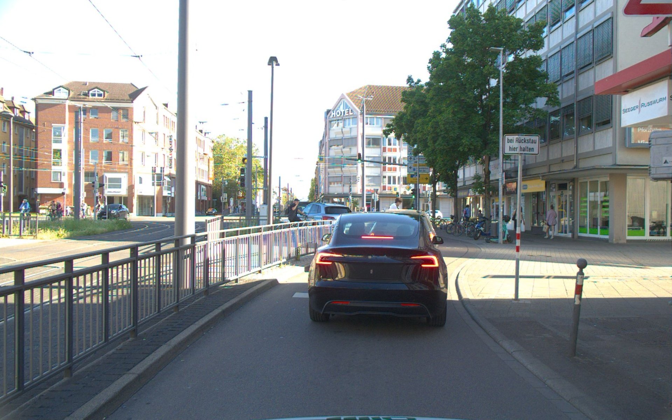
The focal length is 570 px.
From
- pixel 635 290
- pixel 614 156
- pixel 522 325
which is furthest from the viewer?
pixel 614 156

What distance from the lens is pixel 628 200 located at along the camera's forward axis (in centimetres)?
2940

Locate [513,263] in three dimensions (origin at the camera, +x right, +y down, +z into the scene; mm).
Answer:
(4812, 1510, 15809)

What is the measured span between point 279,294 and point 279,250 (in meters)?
3.17

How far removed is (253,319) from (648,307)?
5924 millimetres

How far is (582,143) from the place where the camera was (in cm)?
2894

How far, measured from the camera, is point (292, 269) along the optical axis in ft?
41.0

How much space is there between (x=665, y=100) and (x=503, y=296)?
12.7 feet

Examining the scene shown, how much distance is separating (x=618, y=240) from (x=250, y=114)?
1762cm

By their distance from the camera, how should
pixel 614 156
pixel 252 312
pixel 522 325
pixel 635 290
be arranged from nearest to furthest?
pixel 522 325, pixel 252 312, pixel 635 290, pixel 614 156

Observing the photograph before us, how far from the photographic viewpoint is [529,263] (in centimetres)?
1579

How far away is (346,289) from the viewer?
6.96 meters

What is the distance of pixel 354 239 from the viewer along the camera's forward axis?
7.01m

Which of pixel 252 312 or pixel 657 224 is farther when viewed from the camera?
pixel 657 224

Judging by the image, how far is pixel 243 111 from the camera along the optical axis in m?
27.8

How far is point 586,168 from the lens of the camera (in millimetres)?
24544

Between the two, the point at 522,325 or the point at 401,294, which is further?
the point at 522,325

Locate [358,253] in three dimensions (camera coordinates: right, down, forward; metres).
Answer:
(0.21, 0.56, 6.98)

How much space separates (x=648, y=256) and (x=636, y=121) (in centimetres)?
1254

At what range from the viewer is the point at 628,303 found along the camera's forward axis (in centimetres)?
887

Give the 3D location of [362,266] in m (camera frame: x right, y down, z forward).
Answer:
(0.26, 0.69, 6.85)

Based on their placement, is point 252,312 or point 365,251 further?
point 252,312

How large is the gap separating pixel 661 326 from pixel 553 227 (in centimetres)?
2340
